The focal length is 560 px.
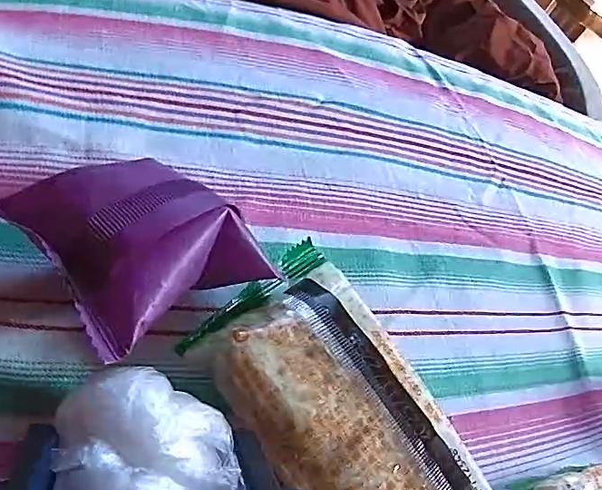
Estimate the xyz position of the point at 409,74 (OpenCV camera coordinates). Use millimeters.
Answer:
(65, -94, 301)

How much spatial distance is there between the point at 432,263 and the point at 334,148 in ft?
0.20

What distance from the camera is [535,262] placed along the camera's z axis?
0.25 m

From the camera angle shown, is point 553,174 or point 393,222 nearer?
point 393,222

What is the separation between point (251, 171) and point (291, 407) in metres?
0.10

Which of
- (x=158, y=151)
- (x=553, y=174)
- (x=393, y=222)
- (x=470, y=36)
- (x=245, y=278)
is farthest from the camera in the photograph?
(x=470, y=36)

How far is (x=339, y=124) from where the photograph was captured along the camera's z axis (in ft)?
0.79

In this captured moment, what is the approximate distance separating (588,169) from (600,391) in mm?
187

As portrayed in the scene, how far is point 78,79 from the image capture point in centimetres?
18.7

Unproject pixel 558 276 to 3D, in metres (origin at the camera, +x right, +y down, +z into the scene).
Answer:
(0.131, 0.012, 0.259)

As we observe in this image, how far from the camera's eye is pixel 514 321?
221 millimetres

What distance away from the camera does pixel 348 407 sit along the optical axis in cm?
13.5

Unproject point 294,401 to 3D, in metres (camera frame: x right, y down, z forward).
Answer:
(-0.001, 0.037, 0.129)

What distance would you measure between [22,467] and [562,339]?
225 mm

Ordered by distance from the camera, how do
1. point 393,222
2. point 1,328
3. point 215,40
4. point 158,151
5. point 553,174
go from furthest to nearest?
point 553,174
point 215,40
point 393,222
point 158,151
point 1,328

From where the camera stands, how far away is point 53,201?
12.1 centimetres

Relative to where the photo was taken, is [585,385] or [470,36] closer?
[585,385]

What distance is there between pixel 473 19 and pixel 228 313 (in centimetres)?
50.6

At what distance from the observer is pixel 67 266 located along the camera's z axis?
11.5 cm

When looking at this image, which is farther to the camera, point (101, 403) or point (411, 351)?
point (411, 351)

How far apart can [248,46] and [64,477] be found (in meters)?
0.21

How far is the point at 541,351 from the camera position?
8.67 inches

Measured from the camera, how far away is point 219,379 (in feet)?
0.44
